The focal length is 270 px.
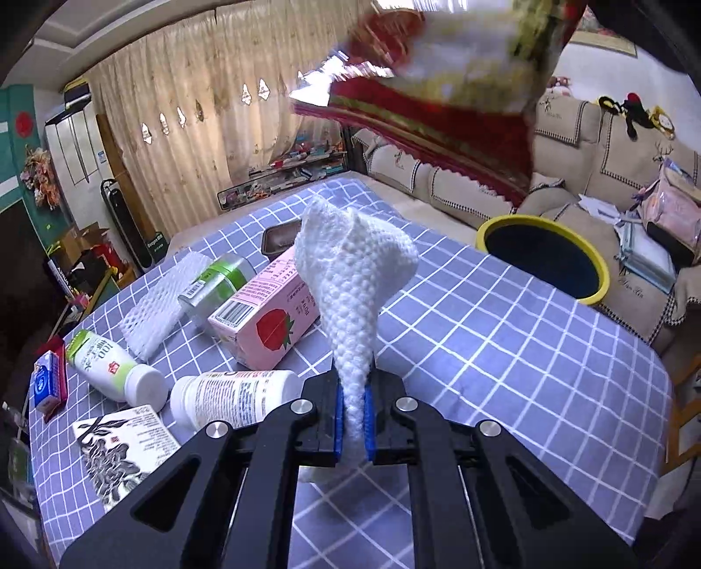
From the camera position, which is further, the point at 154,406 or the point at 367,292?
the point at 154,406

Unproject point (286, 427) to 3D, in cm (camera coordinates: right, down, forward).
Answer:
(-1.7, 3.9, 6.7)

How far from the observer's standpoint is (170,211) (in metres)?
2.16

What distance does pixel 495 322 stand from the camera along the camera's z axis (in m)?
0.20

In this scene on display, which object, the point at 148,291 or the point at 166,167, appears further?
the point at 166,167

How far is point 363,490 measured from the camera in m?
0.12

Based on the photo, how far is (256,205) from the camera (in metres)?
2.13

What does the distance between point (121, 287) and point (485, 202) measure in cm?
238.9

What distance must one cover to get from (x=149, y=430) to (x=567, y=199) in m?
1.48

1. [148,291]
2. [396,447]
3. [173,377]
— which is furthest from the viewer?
[148,291]

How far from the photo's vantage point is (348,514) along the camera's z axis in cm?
10.8

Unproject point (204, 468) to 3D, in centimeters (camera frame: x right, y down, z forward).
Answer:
(-3.5, 4.4, 4.8)

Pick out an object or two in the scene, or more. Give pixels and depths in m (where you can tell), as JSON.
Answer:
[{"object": "pink strawberry carton", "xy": [262, 319], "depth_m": 0.169}, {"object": "checked tablecloth", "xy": [503, 350], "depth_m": 0.175}, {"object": "white bottle", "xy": [231, 398], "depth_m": 0.107}, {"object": "yellow-rimmed bin", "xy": [543, 258], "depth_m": 0.415}, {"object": "white foam net sleeve", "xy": [350, 280]}, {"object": "green-capped bottle", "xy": [109, 367]}]

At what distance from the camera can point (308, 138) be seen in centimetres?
245.4

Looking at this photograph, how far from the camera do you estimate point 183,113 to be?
1763 mm

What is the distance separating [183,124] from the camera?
1.83 metres

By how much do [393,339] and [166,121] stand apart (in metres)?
2.79

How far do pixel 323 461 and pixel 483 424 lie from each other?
46mm
